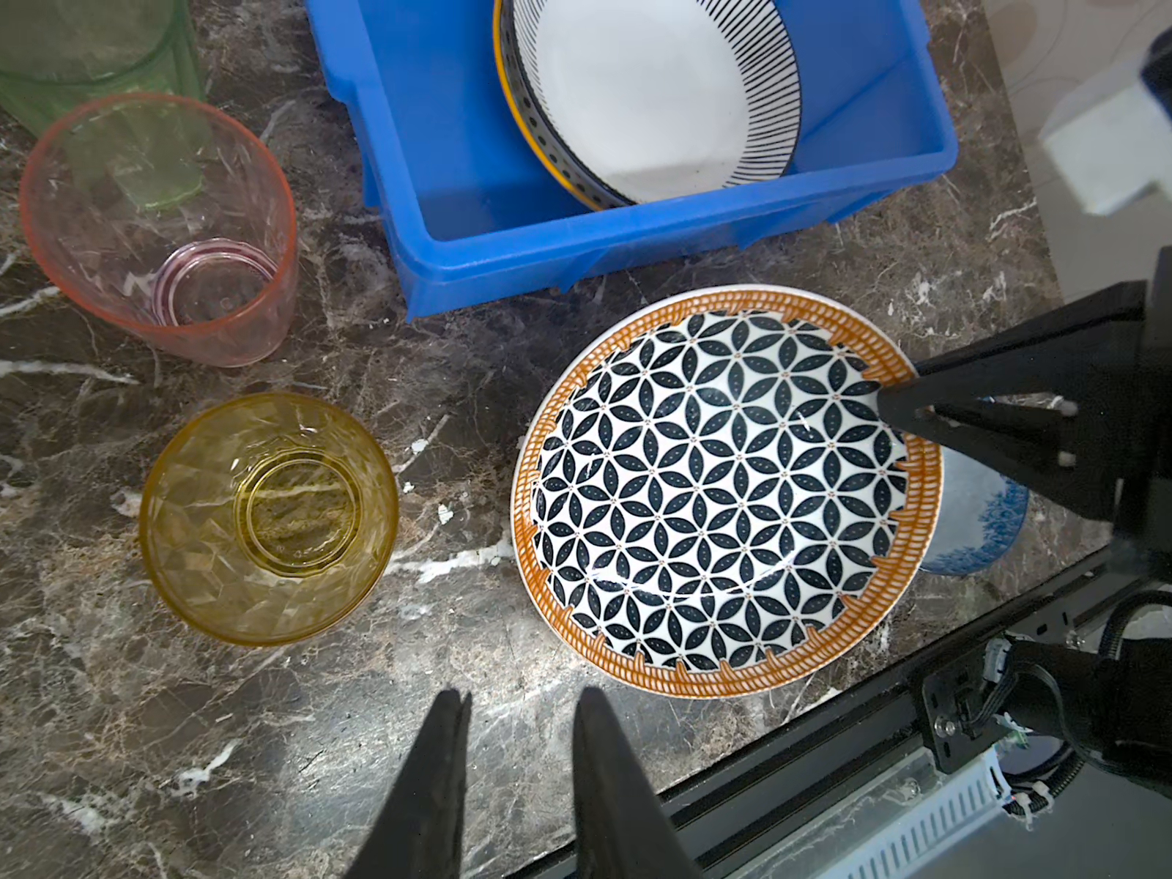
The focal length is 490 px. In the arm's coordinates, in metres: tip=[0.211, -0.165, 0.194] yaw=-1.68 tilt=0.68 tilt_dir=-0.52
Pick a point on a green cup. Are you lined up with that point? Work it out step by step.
Green cup: at (65, 53)
Going straight down, the gripper lands at: (406, 592)
Gap right in the picture ≈ -0.131 m
Gap up in the picture ≈ 0.186 m
Picture right, in the arm's axes = (cos(yaw), sin(yaw)) = (cos(-1.68), sin(-1.68)) = (-0.109, -0.994)
Picture up, in the arm's axes = (-sin(yaw), cos(yaw)) = (0.994, -0.109)
Move = gap right × picture right + gap up × picture up = -0.131 × (-0.109, -0.994) + 0.186 × (0.994, -0.109) = (0.199, 0.110) m
New position = tip + move = (0.211, -0.165) + (0.199, 0.110) = (0.410, -0.055) m
Distance to move = √(0.199² + 0.110²) = 0.227 m
Lined up (within 0.02 m)? 0.227 ≥ 0.02, so no
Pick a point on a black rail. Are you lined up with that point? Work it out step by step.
Black rail: at (811, 777)
Going straight down, the gripper lands at: (406, 592)
Gap right in the picture ≈ 0.280 m
Gap up in the picture ≈ -0.130 m
Picture right, in the arm's axes = (cos(yaw), sin(yaw)) = (cos(-1.68), sin(-1.68)) = (-0.109, -0.994)
Picture up, in the arm's axes = (-sin(yaw), cos(yaw)) = (0.994, -0.109)
Move = gap right × picture right + gap up × picture up = 0.280 × (-0.109, -0.994) + (-0.130) × (0.994, -0.109) = (-0.160, -0.264) m
New position = tip + move = (0.211, -0.165) + (-0.160, -0.264) = (0.051, -0.429) m
Distance to move = √((-0.160)² + (-0.264)²) = 0.309 m
Lined up (within 0.02 m)? 0.309 ≥ 0.02, so no
